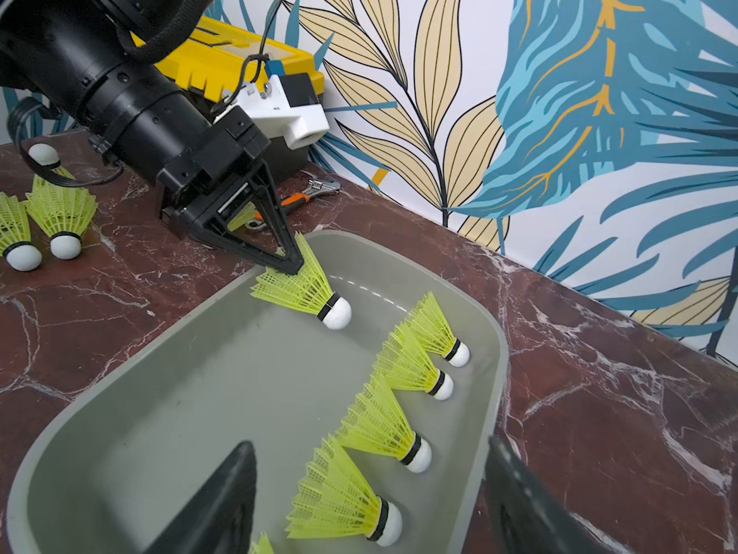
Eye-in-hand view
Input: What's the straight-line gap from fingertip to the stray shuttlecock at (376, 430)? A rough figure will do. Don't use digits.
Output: twenty centimetres
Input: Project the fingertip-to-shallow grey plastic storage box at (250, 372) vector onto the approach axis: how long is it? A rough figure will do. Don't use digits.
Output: nineteen centimetres
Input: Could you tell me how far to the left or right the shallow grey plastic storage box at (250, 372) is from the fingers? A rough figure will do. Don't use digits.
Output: left: twelve centimetres
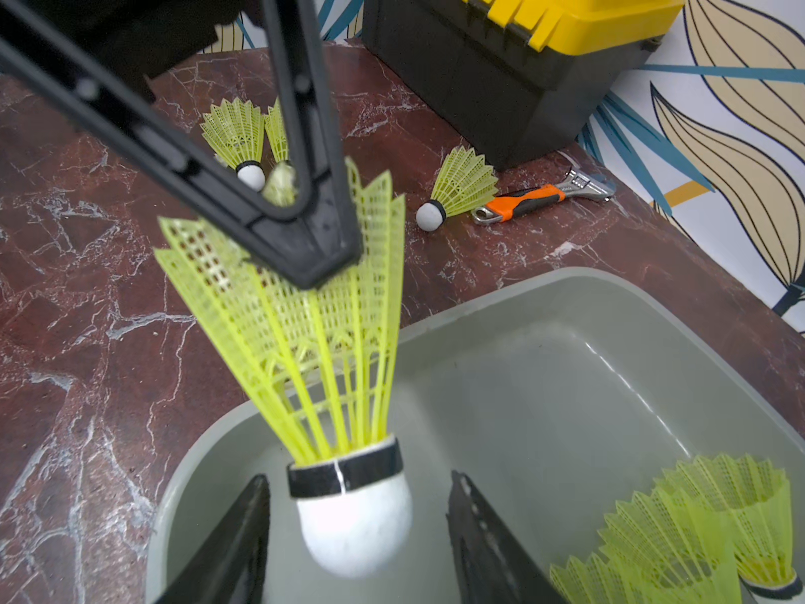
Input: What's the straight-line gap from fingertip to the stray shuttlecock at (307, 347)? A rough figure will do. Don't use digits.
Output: five centimetres
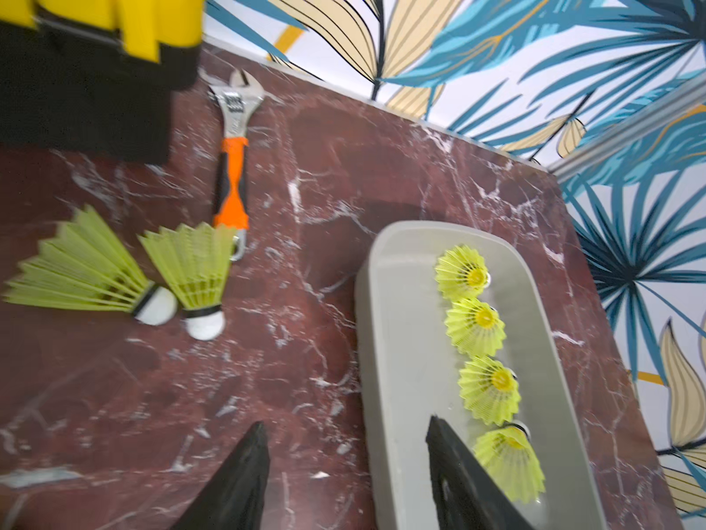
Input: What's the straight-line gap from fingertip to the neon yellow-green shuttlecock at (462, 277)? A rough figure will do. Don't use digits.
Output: thirty-one centimetres
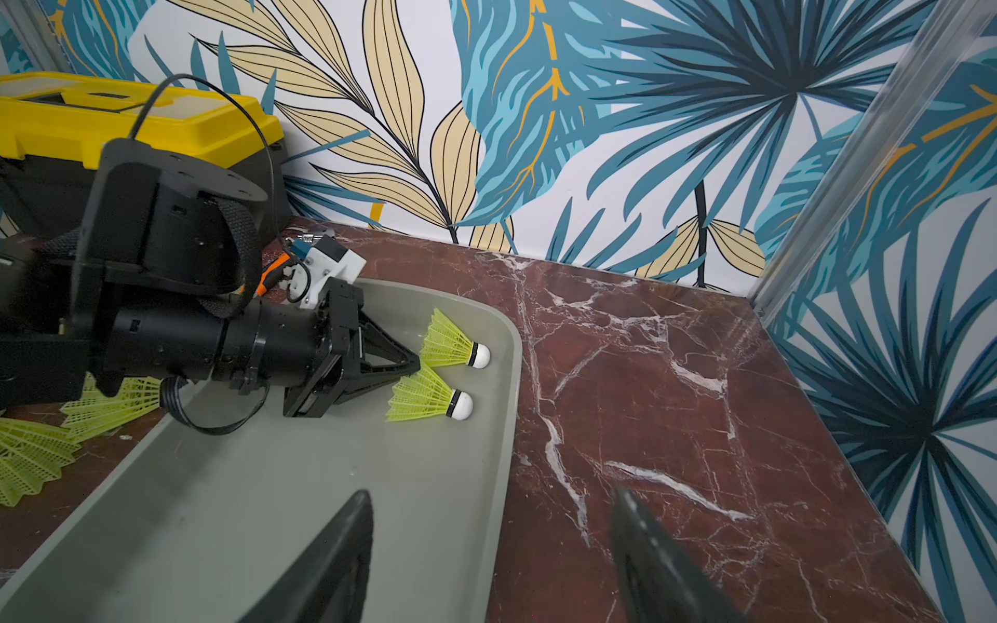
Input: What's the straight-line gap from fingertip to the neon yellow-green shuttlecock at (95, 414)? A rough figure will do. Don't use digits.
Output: thirty-nine centimetres
